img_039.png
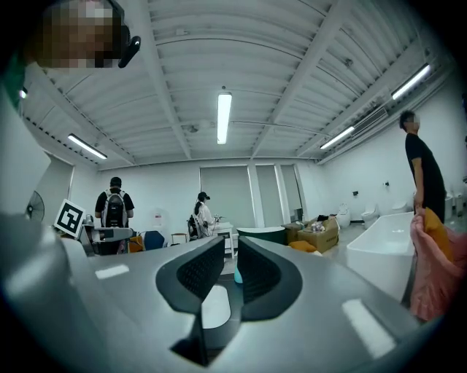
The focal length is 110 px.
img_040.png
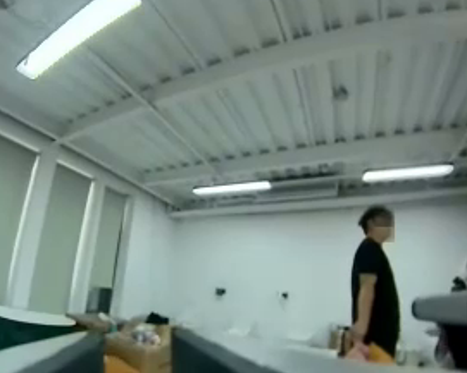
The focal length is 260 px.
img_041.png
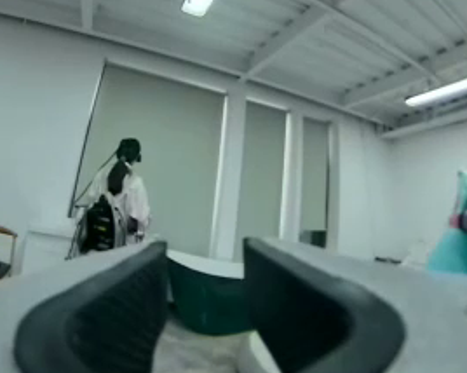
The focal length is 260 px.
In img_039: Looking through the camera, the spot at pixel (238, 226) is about 3.04 m away.
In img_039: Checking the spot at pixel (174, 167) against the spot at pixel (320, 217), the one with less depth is the spot at pixel (320, 217).
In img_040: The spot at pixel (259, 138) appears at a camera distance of 3.36 m.
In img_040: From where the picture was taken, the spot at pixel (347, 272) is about 4.35 m away.
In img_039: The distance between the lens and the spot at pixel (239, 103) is 1.69 m.
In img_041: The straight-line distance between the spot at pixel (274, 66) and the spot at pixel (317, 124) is 1.25 m.
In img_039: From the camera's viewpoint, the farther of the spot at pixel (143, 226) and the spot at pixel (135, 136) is the spot at pixel (143, 226).
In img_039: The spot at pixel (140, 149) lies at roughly 2.47 m from the camera.
